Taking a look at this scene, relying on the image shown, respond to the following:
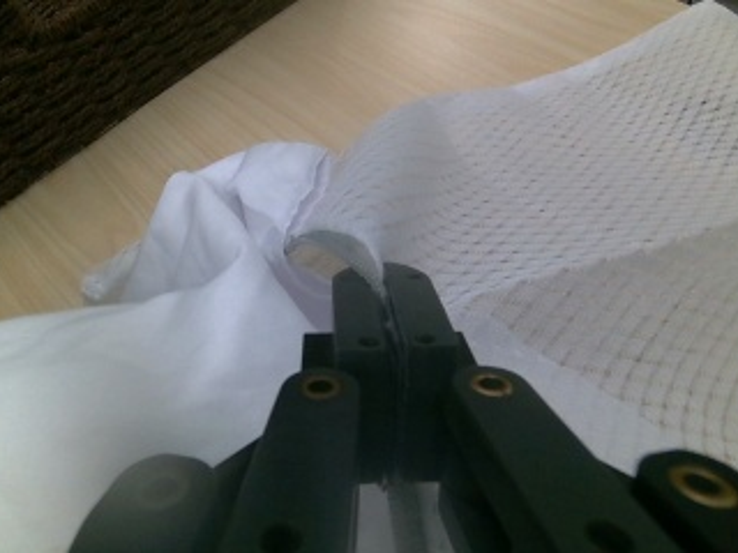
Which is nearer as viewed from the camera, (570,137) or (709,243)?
(709,243)

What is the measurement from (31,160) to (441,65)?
0.252m

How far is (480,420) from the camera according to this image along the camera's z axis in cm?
6.4

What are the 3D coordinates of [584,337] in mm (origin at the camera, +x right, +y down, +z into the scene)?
(86, 25, 208)

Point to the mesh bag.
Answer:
[628,208]

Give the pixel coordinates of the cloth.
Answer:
[77, 390]

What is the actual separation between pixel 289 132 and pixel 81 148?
0.429 ft

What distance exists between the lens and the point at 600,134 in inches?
10.52

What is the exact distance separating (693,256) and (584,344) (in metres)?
0.071

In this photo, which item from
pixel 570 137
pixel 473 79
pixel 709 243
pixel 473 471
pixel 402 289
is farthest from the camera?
pixel 473 79

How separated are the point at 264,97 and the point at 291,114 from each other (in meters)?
0.024

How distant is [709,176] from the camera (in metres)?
0.254

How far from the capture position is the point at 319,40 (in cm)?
33.3

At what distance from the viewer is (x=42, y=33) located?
0.246m

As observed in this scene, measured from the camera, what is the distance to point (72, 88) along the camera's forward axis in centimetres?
27.3

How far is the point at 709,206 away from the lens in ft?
0.803

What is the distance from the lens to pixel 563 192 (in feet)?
0.803

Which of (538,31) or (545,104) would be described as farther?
(538,31)

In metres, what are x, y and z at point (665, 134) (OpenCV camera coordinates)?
(0.151, -0.073, 0.267)
